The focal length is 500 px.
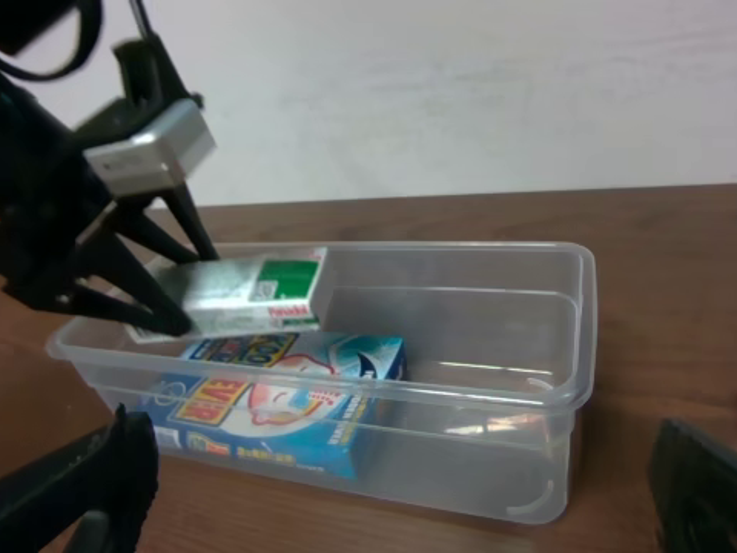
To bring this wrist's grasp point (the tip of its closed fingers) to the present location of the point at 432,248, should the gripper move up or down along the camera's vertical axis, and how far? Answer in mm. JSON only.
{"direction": "up", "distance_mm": 53}

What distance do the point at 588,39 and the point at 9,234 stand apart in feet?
1.67

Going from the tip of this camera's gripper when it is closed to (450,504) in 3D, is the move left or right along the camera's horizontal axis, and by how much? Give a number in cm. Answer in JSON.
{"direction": "right", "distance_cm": 3.8}

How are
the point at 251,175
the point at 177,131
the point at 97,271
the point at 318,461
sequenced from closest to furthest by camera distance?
the point at 177,131 → the point at 97,271 → the point at 318,461 → the point at 251,175

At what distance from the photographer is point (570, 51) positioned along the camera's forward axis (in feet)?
1.64

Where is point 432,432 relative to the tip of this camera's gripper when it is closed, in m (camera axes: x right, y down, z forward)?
(0.024, 0.040, 0.142)

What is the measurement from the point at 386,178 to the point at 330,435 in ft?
1.46

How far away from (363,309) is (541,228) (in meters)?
0.24

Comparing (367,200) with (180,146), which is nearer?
(180,146)

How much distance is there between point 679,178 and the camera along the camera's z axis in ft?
1.71

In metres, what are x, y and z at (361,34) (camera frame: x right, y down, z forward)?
(-0.007, -0.277, 0.570)

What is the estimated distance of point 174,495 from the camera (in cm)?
31.8

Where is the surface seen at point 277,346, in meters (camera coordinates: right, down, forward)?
(-0.065, 0.050, 0.366)

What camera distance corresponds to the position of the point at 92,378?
32.1cm

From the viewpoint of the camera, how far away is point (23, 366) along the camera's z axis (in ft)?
1.62

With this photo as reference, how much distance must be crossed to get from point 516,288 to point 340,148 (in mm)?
415

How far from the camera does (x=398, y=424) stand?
0.803 feet

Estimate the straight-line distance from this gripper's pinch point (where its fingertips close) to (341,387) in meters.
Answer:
0.14

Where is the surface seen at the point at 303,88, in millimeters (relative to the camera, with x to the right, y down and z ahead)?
(-81, -238, 635)

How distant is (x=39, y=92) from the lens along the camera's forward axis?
81.3 cm

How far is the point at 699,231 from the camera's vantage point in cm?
44.0

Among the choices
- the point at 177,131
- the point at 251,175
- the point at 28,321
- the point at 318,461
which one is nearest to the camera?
the point at 177,131

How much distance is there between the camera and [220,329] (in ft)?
0.93

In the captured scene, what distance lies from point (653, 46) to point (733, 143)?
0.432 ft

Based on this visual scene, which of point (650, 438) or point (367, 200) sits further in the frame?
point (367, 200)

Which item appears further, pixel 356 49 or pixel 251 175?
pixel 251 175

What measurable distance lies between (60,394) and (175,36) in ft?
1.55
